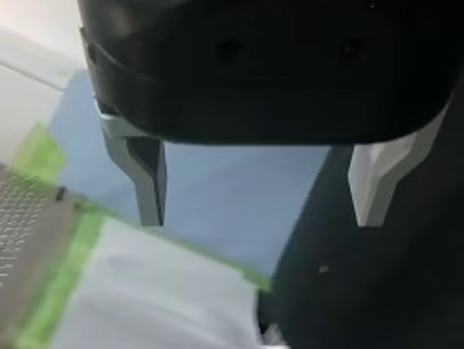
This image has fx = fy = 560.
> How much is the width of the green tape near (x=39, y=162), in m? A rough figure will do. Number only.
0.07
